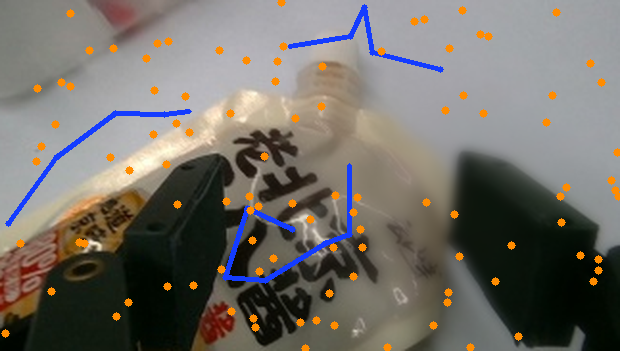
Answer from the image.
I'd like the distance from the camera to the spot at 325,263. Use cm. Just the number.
10

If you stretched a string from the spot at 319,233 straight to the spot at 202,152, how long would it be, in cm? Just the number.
5

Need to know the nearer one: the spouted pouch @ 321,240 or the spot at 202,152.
spouted pouch @ 321,240

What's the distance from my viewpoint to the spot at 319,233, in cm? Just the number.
11

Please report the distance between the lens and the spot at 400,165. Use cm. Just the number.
12

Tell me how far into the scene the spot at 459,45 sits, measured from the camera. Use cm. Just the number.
15

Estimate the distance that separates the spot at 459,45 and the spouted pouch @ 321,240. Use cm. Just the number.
10

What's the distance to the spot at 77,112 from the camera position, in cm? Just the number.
16

